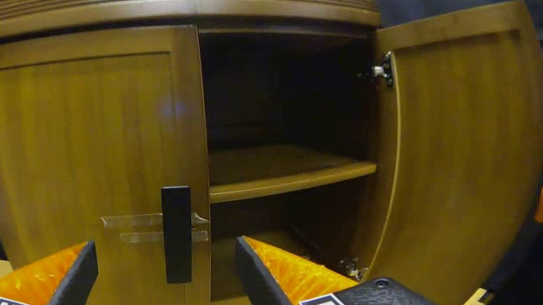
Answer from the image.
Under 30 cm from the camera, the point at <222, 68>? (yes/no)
no

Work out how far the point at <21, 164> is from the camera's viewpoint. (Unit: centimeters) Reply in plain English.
The depth of the point at <21, 164> is 20.4 cm.

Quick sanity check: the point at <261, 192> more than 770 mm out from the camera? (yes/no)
no

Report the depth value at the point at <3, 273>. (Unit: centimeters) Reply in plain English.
Relative to the camera, the point at <3, 273> sits at a depth of 39.0 cm.

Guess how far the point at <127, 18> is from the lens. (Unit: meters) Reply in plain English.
The point at <127, 18> appears at a camera distance of 0.225 m.

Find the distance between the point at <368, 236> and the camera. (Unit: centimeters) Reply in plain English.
In this image, the depth of the point at <368, 236> is roughly 43.1 cm.

